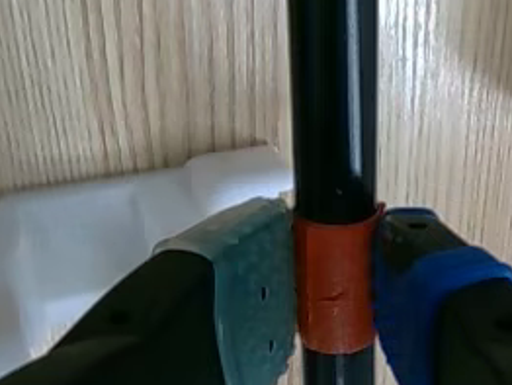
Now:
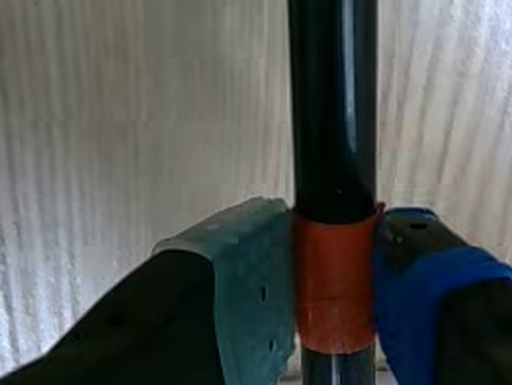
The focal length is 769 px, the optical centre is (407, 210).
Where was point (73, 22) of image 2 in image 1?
out of view
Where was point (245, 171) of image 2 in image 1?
out of view
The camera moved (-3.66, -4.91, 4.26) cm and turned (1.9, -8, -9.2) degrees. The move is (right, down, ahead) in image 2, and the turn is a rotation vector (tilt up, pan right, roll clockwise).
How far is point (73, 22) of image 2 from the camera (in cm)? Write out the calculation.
Match in image 1: out of view, so can't triangulate
Depth by eye: about 12.2 cm
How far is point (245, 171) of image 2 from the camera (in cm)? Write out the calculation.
Match in image 1: out of view, so can't triangulate
Depth by eye: about 14.3 cm
